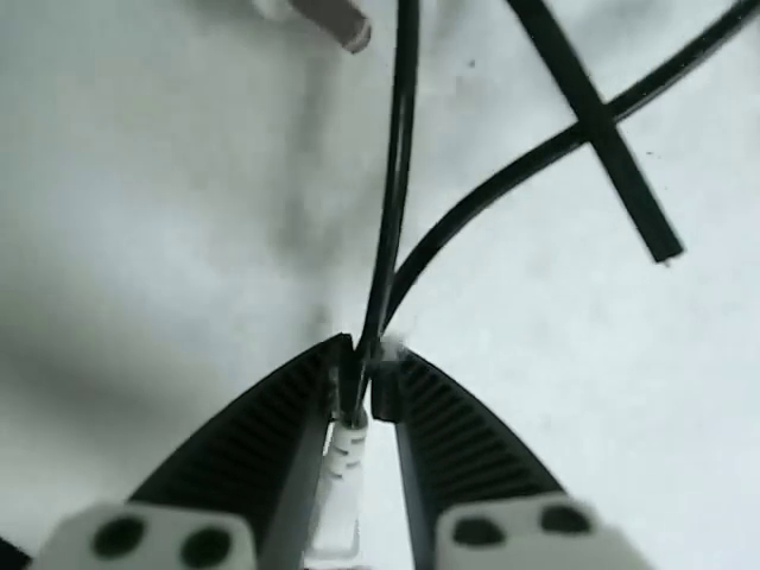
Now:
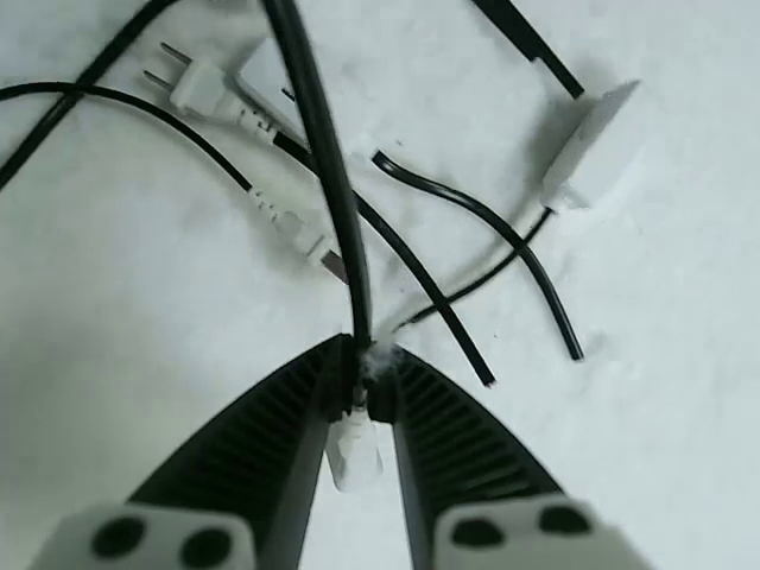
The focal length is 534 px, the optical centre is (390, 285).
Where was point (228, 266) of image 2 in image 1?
[120, 21]
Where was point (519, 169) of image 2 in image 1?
out of view
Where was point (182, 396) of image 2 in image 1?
[95, 266]
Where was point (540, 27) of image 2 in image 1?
out of view
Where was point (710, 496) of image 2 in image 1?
out of view
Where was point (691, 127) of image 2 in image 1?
out of view
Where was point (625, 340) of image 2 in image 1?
out of view
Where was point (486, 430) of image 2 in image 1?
on the gripper
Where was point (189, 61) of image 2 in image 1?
out of view
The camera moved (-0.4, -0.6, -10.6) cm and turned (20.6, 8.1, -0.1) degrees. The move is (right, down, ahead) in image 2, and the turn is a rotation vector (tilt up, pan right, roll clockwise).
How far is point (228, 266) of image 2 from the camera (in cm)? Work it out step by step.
Match in image 1: (120, 21)
Lens distortion: small
Corrected for the turn = (120, 21) rotated by (-20.6, -8.1, 0.1) degrees = (53, 220)
Disparity in x = 53 − 228 = -175 px
Pixels from centre = 53 − 390 = -337 px
Depth = (focal length × move right − pixels from centre × move ahead) ÷ disparity = (534 × (-0.4) − (-337) × (-10.6)) ÷ (-175) = (-213.6 − 3572.2) ÷ (-175) = -3785.8 ÷ (-175) = 21.6 cm
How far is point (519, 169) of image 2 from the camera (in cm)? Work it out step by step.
Match in image 1: out of view, so can't triangulate
Estimated depth ≈ 22.7 cm
